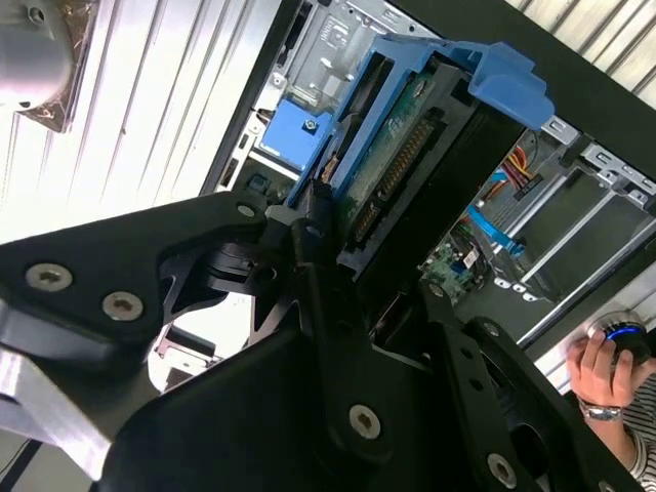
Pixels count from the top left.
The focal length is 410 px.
- What's the distance to the point at (34, 70) from the camera position?
- I'd estimate 40.2 cm.
- What's the distance to the disk seen at (411, 153) from the camera position?
- I'd estimate 11.3 cm.
- What's the distance to the point at (379, 201) from the camera position?
- I'd estimate 12.0 cm.
- What's the distance to the point at (587, 339) from the camera position?
- I'd estimate 61.0 cm.
- What's the distance to the point at (52, 125) from the camera position?
- I'd estimate 47.5 cm.
- What's the distance to the point at (434, 325) from the camera position?
- I'd estimate 10.3 cm.
